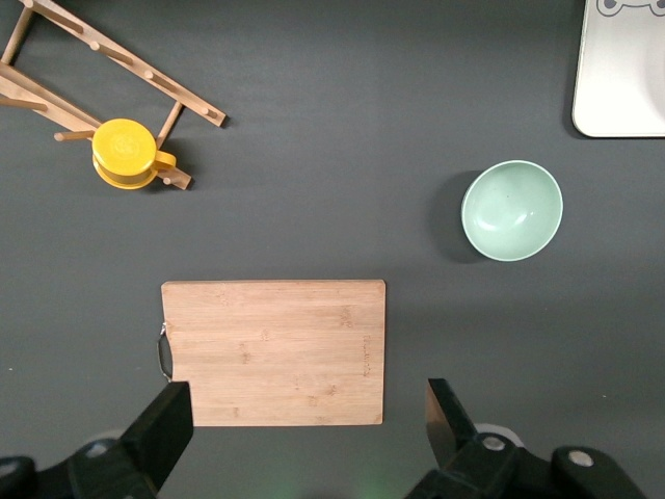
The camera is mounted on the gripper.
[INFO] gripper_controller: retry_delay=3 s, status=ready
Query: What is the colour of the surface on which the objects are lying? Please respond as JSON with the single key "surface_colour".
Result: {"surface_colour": "dark grey"}
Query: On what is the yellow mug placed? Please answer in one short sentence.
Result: The yellow mug is on a wooden rack with pegs.
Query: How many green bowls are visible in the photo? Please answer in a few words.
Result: One green bowl
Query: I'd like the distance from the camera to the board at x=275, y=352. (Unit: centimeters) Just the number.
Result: 61.6
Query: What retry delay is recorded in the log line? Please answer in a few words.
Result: 3 s
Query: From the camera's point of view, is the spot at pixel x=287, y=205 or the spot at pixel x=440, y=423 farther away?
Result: spot at pixel x=287, y=205
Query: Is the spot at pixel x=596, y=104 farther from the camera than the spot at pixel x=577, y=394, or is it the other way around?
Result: spot at pixel x=577, y=394
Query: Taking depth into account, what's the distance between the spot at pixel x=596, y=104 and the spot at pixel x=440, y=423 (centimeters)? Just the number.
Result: 59.3
